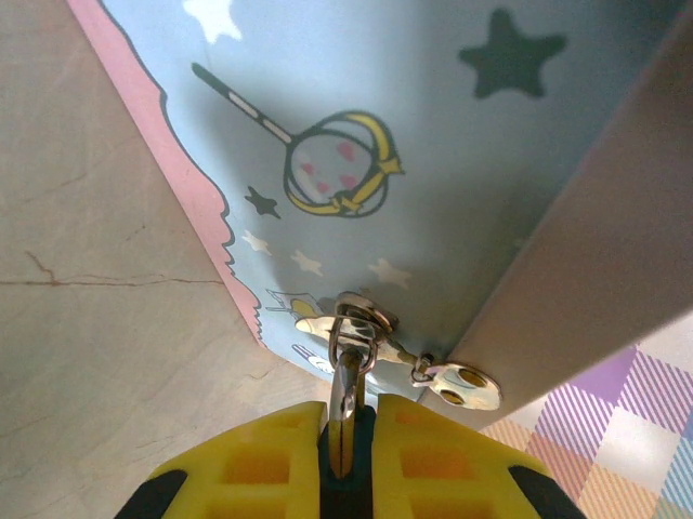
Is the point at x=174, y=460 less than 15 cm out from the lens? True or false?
True
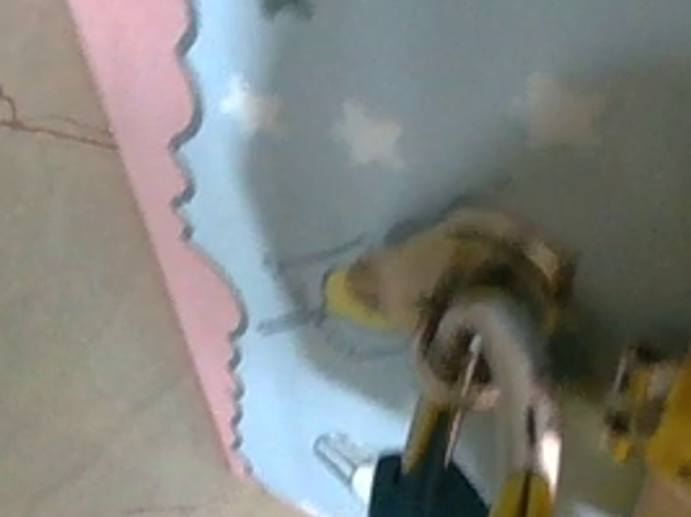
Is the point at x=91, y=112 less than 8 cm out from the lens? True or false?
False
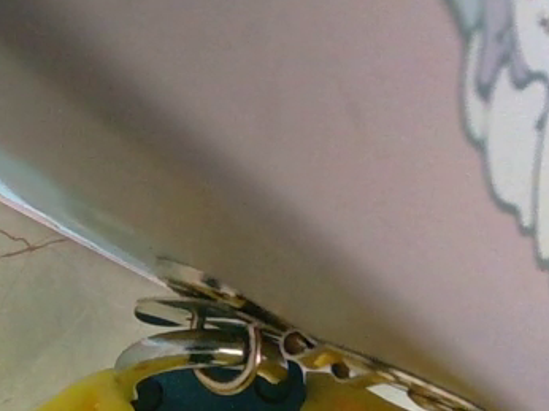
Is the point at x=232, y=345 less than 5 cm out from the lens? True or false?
False
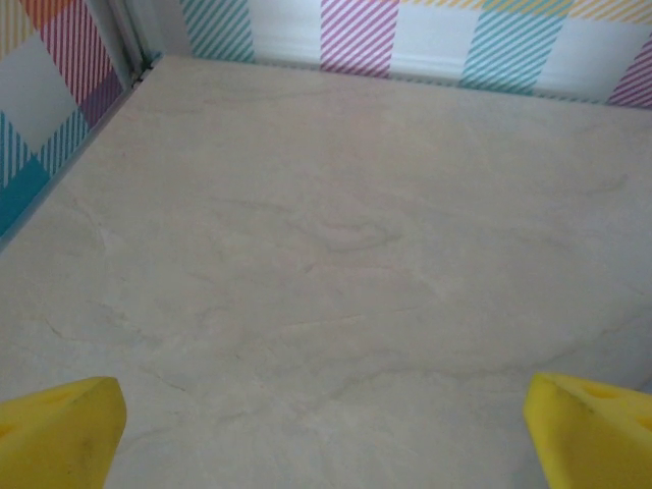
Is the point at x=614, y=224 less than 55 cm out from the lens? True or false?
True
